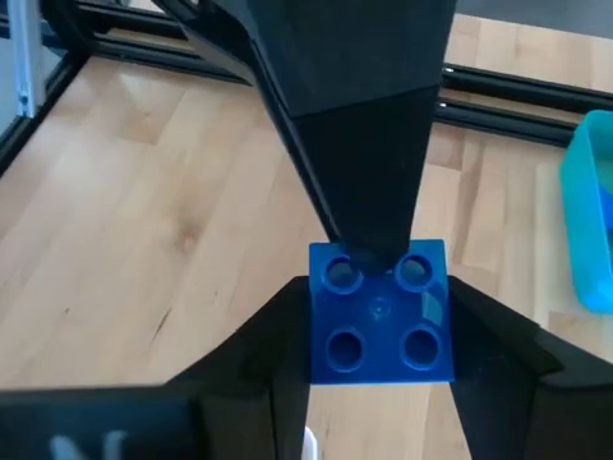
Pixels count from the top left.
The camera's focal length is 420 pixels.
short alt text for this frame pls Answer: Toy brick in a black gripper above a wooden table
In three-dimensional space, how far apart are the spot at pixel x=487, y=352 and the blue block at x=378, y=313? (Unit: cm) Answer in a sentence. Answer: The straight-line distance between the spot at pixel x=487, y=352 and the blue block at x=378, y=313 is 2.7 cm.
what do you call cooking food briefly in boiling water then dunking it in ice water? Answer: Blanching
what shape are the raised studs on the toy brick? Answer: They're round, like short hollow cylinders.
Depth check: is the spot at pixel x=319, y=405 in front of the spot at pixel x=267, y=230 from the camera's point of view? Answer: yes
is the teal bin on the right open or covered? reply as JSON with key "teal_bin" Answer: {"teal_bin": "open"}
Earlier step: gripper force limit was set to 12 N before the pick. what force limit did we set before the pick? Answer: 12 N
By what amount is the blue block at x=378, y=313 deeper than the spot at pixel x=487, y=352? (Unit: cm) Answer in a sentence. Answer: From the viewpoint, the blue block at x=378, y=313 is farther than the spot at pixel x=487, y=352 by approximately 2.1 cm.
